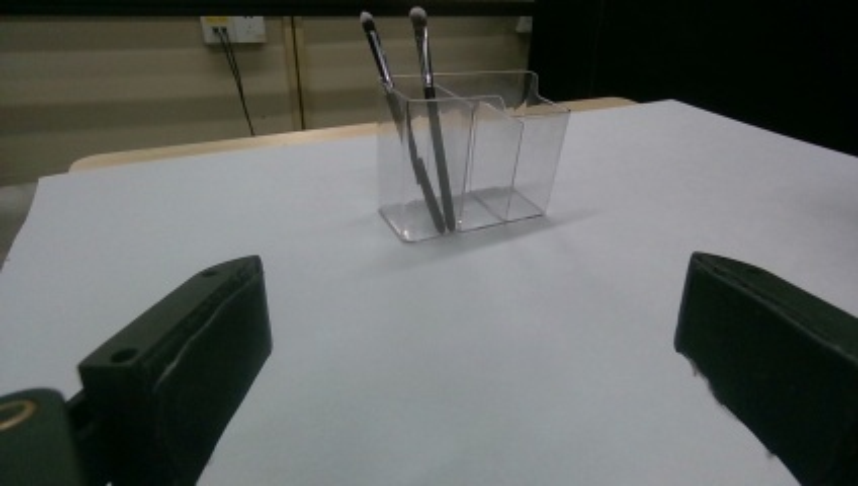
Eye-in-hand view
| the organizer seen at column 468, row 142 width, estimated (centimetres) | 13.0 |
